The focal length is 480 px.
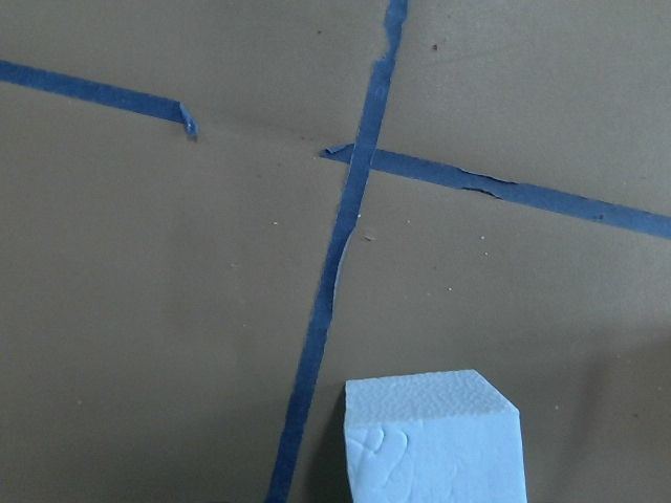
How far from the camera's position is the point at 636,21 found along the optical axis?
0.740 ft

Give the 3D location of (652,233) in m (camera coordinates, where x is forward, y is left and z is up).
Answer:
(0.223, -0.146, 0.008)

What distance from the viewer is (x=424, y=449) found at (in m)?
0.166

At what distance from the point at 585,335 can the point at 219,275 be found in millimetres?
171

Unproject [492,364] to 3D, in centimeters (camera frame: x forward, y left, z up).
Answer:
(22.3, -7.2, -5.3)

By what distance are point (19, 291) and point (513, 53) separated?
0.846 feet

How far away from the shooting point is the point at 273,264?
8.91 inches

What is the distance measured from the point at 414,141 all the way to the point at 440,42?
0.159 feet

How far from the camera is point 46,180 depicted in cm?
22.9

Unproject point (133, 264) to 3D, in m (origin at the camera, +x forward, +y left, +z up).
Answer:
(0.228, 0.095, -0.007)

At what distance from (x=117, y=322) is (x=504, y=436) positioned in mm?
174

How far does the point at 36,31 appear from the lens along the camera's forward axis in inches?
9.10

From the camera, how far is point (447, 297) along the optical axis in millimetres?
224

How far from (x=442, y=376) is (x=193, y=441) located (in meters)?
0.119

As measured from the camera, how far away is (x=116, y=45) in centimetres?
23.0

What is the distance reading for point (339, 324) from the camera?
22.5 centimetres

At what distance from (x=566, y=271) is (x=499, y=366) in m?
0.053

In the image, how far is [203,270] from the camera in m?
0.227
